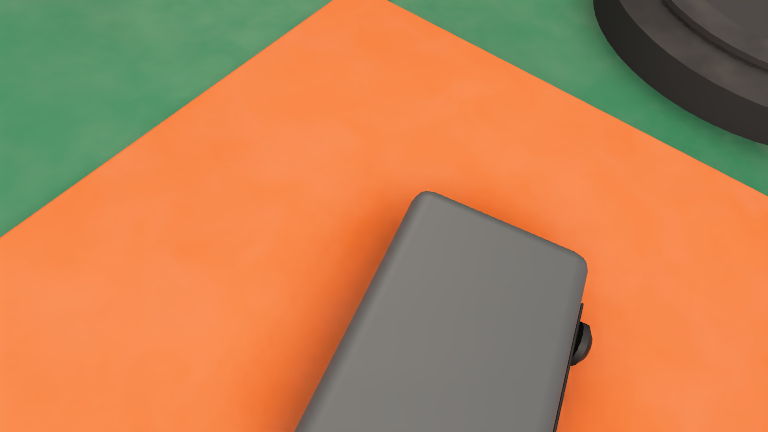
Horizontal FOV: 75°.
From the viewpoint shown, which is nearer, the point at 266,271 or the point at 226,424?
the point at 226,424

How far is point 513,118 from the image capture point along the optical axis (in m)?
0.33

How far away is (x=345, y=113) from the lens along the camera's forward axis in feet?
1.04

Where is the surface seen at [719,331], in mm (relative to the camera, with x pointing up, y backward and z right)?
(-61, -265, 176)

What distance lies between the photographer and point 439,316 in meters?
0.21

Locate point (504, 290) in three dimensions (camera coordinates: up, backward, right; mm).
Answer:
(-32, -218, 52)

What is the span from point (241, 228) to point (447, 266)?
111 millimetres

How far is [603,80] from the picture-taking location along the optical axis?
0.38m

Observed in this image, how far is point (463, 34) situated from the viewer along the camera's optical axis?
38.8 cm

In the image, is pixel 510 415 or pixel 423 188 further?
pixel 423 188

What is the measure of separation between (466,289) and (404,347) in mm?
38

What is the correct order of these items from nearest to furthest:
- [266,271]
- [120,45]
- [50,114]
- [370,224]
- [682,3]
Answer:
[266,271]
[370,224]
[50,114]
[120,45]
[682,3]

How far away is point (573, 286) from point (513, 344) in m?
0.04

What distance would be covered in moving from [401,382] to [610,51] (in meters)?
0.33

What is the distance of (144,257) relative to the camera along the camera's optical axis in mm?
246

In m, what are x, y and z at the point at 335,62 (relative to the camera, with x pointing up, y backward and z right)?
(0.104, -0.343, -0.033)

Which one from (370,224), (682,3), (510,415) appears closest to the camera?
(510,415)

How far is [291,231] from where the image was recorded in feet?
0.87

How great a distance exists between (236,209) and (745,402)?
271mm

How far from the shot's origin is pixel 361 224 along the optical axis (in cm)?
27.3

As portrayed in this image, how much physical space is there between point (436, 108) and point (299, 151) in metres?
0.10

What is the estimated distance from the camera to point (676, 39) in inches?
14.32

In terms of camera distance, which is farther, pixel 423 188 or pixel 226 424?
pixel 423 188
